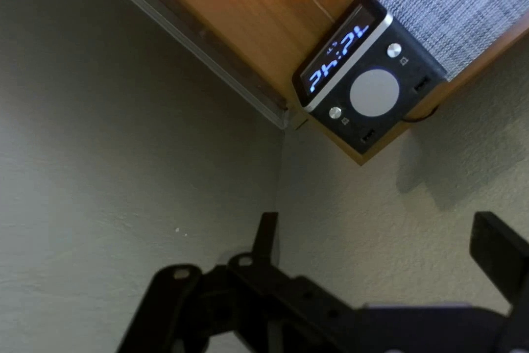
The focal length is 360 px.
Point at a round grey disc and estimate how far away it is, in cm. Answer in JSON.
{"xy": [375, 85], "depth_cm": 28.3}
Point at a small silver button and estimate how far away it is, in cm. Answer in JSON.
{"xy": [395, 47], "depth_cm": 26.9}
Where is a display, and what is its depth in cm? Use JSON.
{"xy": [347, 38], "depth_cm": 29.5}
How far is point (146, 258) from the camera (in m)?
0.426
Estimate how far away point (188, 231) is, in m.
0.500
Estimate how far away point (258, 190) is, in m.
0.697
